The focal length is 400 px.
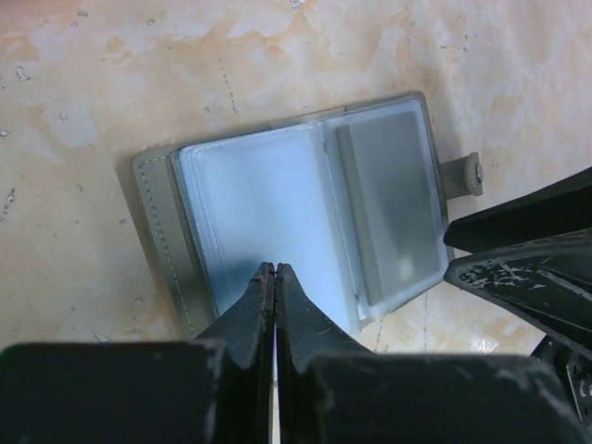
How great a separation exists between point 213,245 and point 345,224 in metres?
0.065

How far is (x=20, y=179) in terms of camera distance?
0.385ft

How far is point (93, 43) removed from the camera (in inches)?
5.06

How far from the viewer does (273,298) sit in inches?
4.34

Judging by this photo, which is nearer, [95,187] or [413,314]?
[95,187]

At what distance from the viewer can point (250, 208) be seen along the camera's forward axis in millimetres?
152

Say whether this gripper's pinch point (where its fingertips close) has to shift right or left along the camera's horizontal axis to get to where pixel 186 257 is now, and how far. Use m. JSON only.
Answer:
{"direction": "left", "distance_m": 0.032}

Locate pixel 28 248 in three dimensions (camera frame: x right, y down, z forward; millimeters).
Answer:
(-83, 8, 119)

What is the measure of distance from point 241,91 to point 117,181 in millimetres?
61

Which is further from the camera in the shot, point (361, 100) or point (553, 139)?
point (553, 139)

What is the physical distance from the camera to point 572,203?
0.610 feet

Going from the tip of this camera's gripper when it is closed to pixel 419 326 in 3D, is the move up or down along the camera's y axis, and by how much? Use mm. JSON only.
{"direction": "down", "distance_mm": 39}

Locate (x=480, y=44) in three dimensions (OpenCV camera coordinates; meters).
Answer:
(0.114, -0.110, 0.252)

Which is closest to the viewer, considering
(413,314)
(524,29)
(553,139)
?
(413,314)

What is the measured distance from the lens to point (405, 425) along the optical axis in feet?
0.097

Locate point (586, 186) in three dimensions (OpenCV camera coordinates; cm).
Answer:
(12.8, -1.6, 18.1)

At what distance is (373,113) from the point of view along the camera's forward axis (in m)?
0.190

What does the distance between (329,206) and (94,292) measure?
0.099 meters

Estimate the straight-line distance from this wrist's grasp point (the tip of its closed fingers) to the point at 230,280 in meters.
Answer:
0.017

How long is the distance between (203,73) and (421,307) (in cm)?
16.5

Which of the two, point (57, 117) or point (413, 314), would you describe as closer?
point (57, 117)

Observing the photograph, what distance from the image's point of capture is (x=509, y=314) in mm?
276

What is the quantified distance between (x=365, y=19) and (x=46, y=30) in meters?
0.142

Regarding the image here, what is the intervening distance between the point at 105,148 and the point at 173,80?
0.117 feet

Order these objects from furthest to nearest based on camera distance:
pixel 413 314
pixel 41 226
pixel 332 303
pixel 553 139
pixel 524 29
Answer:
pixel 553 139 > pixel 524 29 > pixel 413 314 > pixel 332 303 > pixel 41 226

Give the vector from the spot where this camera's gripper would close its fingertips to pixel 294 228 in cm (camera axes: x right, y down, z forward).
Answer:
(0.7, -1.7, 1.5)

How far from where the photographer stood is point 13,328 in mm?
117
